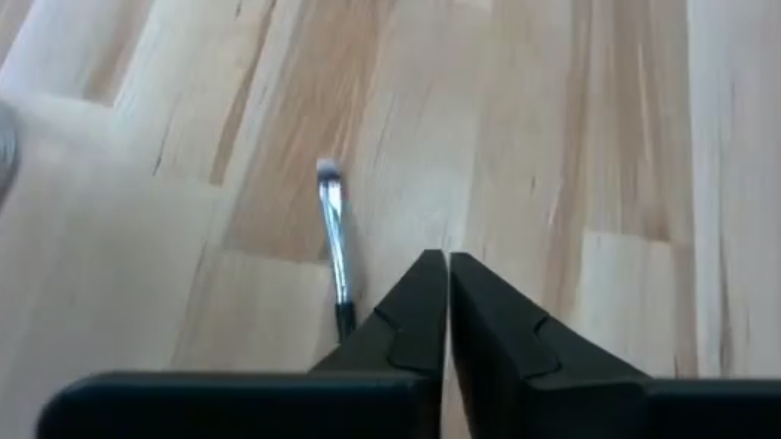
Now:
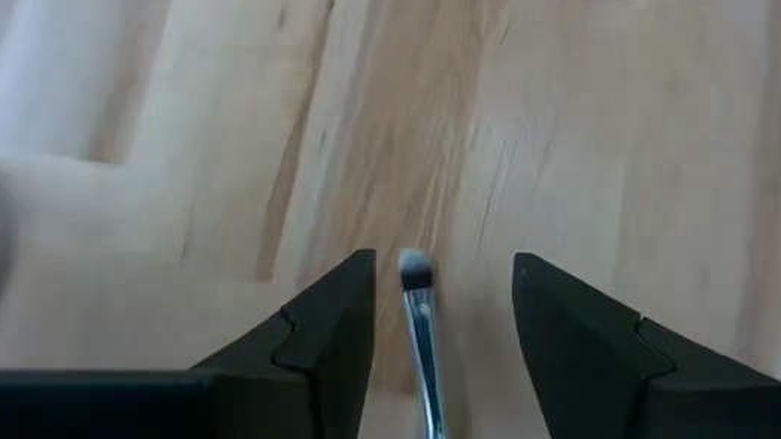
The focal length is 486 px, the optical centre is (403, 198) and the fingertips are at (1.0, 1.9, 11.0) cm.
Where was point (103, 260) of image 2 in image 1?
[92, 172]
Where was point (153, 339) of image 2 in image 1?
[128, 231]
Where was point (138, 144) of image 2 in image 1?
[125, 87]
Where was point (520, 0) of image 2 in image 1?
[406, 5]
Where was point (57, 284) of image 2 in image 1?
[53, 190]
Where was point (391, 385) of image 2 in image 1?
[311, 256]
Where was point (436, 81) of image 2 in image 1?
[347, 55]
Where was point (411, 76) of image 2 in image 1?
[329, 51]
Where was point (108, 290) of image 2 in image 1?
[94, 194]
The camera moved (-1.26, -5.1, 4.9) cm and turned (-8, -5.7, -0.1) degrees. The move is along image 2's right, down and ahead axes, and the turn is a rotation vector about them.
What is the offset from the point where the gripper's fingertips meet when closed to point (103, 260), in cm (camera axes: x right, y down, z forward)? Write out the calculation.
Same point in image 1: (92, 172)
Lens distortion: small
Without the rotation = (92, 172) rotated by (8, 5.7, 0.1) degrees = (152, 106)
Parallax in y = 106 - 260 = -154 px
Pixels from centre = 106 - 198 = -92 px
Depth = (focal length × move down - pixels from centre × move ahead) / parallax = (486 × (-5.1) - (-92) × 4.9) / (-154) = (-2478.6 - (-450.8)) / (-154) = -2027.8 / (-154) = 13.2 cm
Right of the camera = (x - centre x) × depth / focal length = (103 - 403) × 13.2 / 486 = -8.1 cm
Down from the camera = (y - centre y) × depth / focal length = (260 - 198) × 13.2 / 486 = 1.7 cm
Offset = (right, down, depth) - fingertips = (-8.1, 1.7, 13.2) - (1.0, 1.9, 11.0) = (-9.1, -0.2, 2.2) cm
Would the fingertips close on that exact spot? no
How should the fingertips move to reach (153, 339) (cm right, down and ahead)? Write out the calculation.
Same point in image 1: (128, 231)
Lens distortion: small
Without the rotation = (128, 231) rotated by (8, 5.7, 0.1) degrees = (189, 163)
Parallax in y = 163 - 339 = -176 px
Pixels from centre = 163 - 198 = -35 px
Depth = (focal length × move down - pixels from centre × move ahead) / parallax = (486 × (-5.1) - (-35) × 4.9) / (-176) = (-2478.6 - (-171.5)) / (-176) = -2307.1 / (-176) = 13.1 cm
Right of the camera = (x - centre x) × depth / focal length = (153 - 403) × 13.1 / 486 = -6.7 cm
Down from the camera = (y - centre y) × depth / focal length = (339 - 198) × 13.1 / 486 = 3.8 cm
Offset = (right, down, depth) - fingertips = (-6.7, 3.8, 13.1) - (1.0, 1.9, 11.0) = (-7.7, 1.9, 2.1) cm
Would the fingertips close on that exact spot? no
